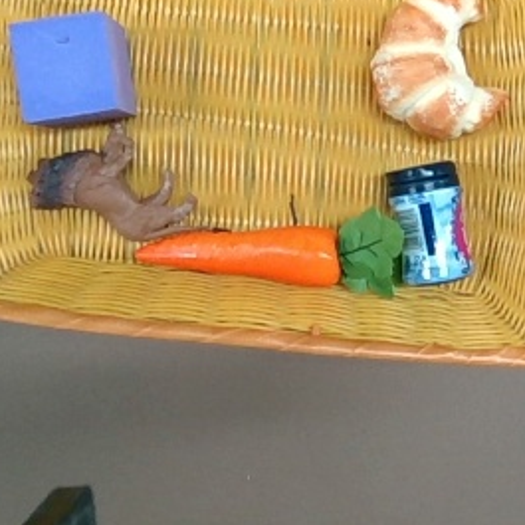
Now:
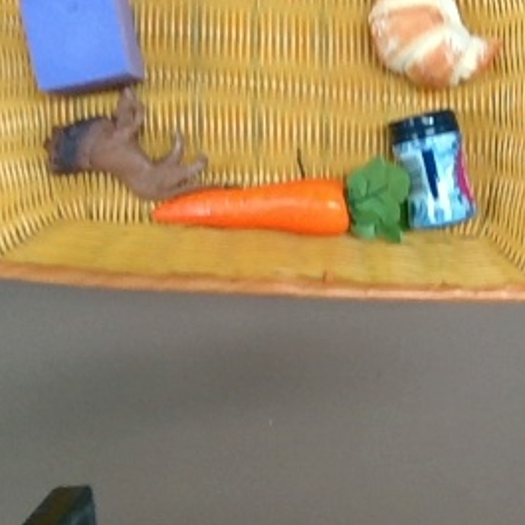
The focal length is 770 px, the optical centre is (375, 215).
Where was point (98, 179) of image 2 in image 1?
[82, 215]
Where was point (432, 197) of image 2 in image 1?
[428, 252]
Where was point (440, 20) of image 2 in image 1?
[445, 70]
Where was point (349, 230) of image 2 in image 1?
[340, 282]
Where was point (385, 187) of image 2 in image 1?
[379, 240]
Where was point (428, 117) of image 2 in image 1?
[428, 170]
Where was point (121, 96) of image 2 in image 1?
[111, 130]
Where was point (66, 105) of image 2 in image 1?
[54, 137]
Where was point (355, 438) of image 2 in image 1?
[336, 499]
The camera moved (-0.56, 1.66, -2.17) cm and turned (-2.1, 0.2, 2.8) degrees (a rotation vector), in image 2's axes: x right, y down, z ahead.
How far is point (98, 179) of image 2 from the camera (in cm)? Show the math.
Same point in image 1: (82, 215)
Lens distortion: small
Without the rotation = (82, 215) rotated by (2.1, -0.2, -2.8) degrees = (78, 201)
Parallax in y = 201 - 179 = 22 px
Pixels from centre = 201 - 215 = -14 px
Depth = (focal length · move down - pixels from centre · move ahead) / parallax = (770 · 1.66 - (-14) · (-2.17)) / 22 = (1278.2 - 30.38) / 22 = 1247.82 / 22 = 56.7 cm
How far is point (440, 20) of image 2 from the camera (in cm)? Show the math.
Same point in image 1: (445, 70)
Lens distortion: small
Without the rotation = (445, 70) rotated by (2.1, -0.2, -2.8) degrees = (435, 37)
Parallax in y = 37 - 20 = 17 px
Pixels from centre = 37 - 215 = -178 px
Depth = (focal length · move down - pixels from centre · move ahead) / parallax = (770 · 1.66 - (-178) · (-2.17)) / 17 = (1278.2 - 386.26) / 17 = 891.94 / 17 = 52.5 cm
